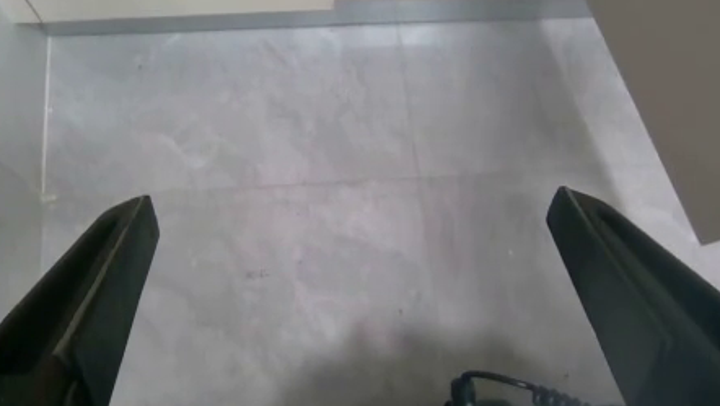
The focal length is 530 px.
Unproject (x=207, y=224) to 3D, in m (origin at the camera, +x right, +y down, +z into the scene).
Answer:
(-0.220, 0.030, 0.755)

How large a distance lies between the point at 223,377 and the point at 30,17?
54.1 centimetres

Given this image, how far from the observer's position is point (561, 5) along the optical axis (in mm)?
910

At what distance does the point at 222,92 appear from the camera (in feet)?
2.675

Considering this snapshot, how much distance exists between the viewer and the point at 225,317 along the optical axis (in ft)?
2.368

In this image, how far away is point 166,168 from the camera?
2.523 ft

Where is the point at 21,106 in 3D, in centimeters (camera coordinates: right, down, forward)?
(-45.3, -13.0, 68.5)

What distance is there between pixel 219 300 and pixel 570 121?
616 millimetres

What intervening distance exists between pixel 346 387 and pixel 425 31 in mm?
575

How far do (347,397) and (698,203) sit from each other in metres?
0.516

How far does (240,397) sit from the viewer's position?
69.6 centimetres

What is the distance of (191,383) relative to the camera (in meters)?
0.691

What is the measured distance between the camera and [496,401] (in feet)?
1.752

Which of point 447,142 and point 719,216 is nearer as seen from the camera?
point 719,216

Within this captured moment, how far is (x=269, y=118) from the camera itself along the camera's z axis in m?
0.816

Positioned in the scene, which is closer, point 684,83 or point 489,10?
point 684,83

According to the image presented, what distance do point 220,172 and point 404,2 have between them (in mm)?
381

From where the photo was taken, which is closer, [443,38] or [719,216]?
[719,216]

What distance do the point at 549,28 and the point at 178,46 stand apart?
61.1 centimetres

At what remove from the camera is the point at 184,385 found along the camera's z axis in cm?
68.9

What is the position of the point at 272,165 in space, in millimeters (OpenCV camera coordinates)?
(-131, -56, 795)
